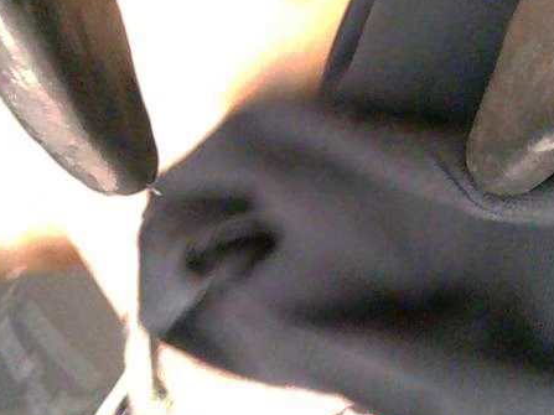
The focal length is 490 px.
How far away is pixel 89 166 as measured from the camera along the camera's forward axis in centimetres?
8.1

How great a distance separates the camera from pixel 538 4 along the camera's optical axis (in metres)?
0.07

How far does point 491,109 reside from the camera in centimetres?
8.4

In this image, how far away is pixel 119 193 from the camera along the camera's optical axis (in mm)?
93

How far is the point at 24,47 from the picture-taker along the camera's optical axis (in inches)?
2.27

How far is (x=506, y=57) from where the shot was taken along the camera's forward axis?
0.08 meters

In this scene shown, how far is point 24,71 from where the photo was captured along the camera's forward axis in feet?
0.20

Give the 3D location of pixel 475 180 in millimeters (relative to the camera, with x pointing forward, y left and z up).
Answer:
(99, -41, 6)

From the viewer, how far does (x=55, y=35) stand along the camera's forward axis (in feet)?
0.20

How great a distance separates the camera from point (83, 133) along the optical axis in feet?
0.23
